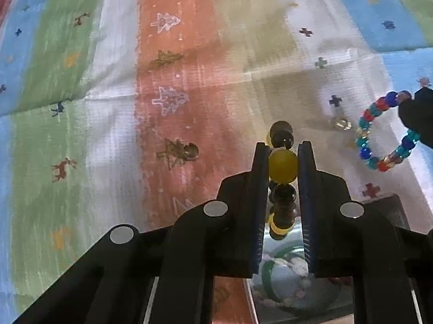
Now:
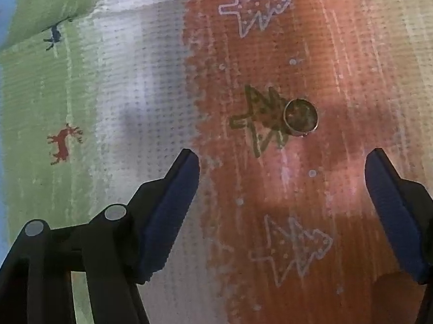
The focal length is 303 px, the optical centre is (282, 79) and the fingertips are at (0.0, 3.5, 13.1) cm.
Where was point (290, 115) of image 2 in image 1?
[186, 152]
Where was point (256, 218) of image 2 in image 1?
[169, 198]
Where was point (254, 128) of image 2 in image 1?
[168, 157]
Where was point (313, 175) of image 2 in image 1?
[197, 179]
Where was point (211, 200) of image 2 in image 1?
[147, 191]
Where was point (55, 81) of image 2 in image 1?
[59, 135]
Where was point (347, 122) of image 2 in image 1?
[214, 155]
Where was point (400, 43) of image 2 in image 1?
[244, 116]
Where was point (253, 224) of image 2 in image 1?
[167, 201]
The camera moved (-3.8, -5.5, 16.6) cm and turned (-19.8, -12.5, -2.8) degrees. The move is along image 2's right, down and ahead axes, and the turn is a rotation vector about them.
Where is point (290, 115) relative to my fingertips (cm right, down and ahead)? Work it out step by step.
Same point in image 1: (186, 152)
Lens distortion: too large to triangulate
Depth: about 15.8 cm
Right of the camera = (x - centre x) * depth / focal length = (290 - 282) * 15.8 / 303 = 0.4 cm
Down from the camera = (y - centre y) * depth / focal length = (115 - 79) * 15.8 / 303 = 1.9 cm
From the fingertips = (right, down, depth) - fingertips = (0.4, 1.9, 15.8) - (0.0, 3.5, 13.1) = (0.4, -1.6, 2.7) cm
Would closing now pinch that exact spot? no
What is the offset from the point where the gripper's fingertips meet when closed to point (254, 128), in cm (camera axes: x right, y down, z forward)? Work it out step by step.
Same point in image 1: (168, 157)
Lens distortion: too large to triangulate
Depth: about 15.5 cm
Right of the camera = (x - centre x) * depth / focal length = (254 - 282) * 15.5 / 303 = -1.4 cm
Down from the camera = (y - centre y) * depth / focal length = (128 - 79) * 15.5 / 303 = 2.5 cm
From the fingertips = (right, down, depth) - fingertips = (-1.4, 2.5, 15.5) - (0.0, 3.5, 13.1) = (-1.4, -1.0, 2.4) cm
Would closing now pinch that exact spot? no
